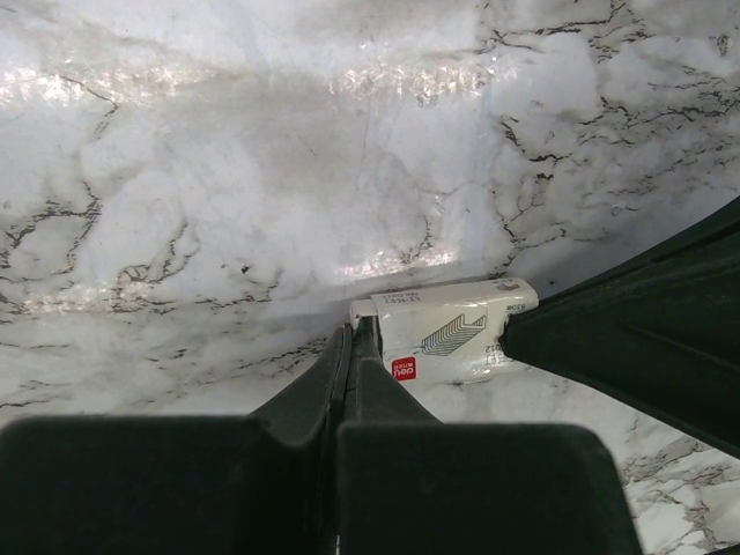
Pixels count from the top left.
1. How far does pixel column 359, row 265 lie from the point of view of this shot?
around 6.1 inches
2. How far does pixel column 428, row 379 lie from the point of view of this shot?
around 6.3 inches
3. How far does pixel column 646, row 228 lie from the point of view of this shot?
around 7.2 inches
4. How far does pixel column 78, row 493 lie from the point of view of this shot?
around 1.2 inches
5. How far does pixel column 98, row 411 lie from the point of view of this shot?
around 5.7 inches
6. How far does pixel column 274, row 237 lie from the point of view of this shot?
around 5.6 inches
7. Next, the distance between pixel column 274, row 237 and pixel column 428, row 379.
around 2.8 inches
